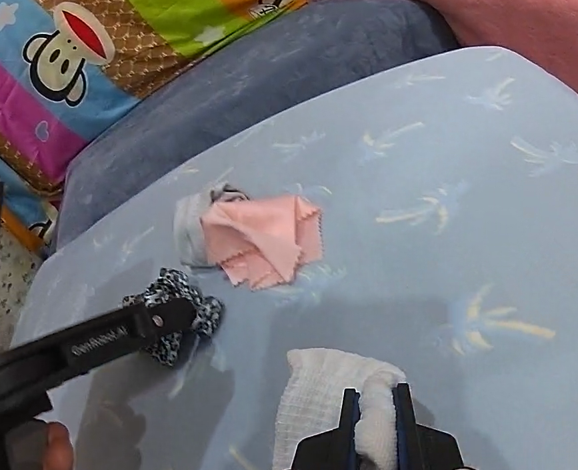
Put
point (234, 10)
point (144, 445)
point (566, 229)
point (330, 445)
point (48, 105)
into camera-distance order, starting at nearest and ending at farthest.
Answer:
point (330, 445) < point (566, 229) < point (144, 445) < point (48, 105) < point (234, 10)

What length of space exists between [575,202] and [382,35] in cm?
51.0

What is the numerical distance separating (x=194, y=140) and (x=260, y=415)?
0.46 metres

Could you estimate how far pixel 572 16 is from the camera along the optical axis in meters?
0.32

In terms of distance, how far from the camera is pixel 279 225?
0.845 feet

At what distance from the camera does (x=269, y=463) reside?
0.564 ft

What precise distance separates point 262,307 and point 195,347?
0.171 feet

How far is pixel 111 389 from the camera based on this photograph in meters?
0.27

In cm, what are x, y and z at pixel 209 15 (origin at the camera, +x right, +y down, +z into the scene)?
(-19.8, -49.2, 82.4)

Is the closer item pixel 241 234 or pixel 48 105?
pixel 241 234

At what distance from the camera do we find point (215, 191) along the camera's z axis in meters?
0.28

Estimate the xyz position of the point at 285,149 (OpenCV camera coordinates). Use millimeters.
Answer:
(-5, -75, 358)

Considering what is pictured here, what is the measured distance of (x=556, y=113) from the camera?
0.788 ft

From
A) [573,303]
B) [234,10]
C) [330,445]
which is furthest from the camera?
[234,10]

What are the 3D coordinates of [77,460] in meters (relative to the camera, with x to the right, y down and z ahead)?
(-0.165, 0.151, 0.241)

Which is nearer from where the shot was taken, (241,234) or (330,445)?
(330,445)

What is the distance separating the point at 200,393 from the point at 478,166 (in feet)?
0.71

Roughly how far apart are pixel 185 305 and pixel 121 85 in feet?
2.50

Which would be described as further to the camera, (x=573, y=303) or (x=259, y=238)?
(x=259, y=238)

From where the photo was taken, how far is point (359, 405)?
0.11 meters

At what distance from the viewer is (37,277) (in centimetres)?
53.6

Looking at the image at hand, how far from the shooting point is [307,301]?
0.745ft

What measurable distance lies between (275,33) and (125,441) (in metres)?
0.79
